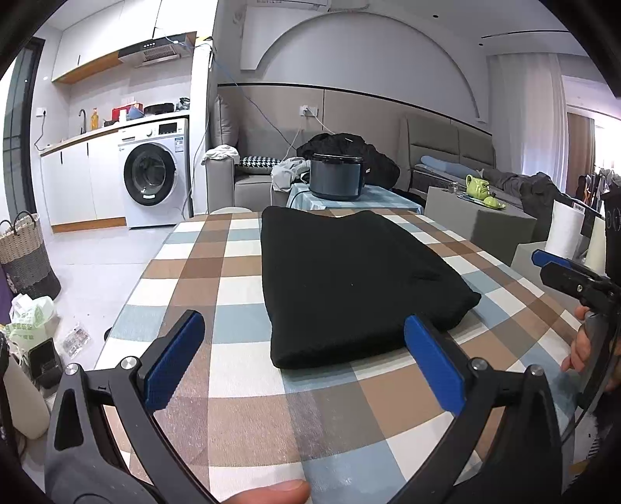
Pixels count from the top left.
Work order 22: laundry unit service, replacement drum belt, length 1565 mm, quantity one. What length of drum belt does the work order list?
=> 1565 mm
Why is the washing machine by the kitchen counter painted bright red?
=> It isn't red; the washing machine is white with a dark round door.
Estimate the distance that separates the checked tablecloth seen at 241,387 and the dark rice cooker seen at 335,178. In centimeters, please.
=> 113.8 centimeters
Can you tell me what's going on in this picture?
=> A gripper with blue pads reaches toward a folded black cloth on a checked tablecloth, with a kitchen area, a washing machine and grey seating in the background.
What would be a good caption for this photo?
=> A gripper poised over folded black fabric on a checked table in a lived-in apartment.
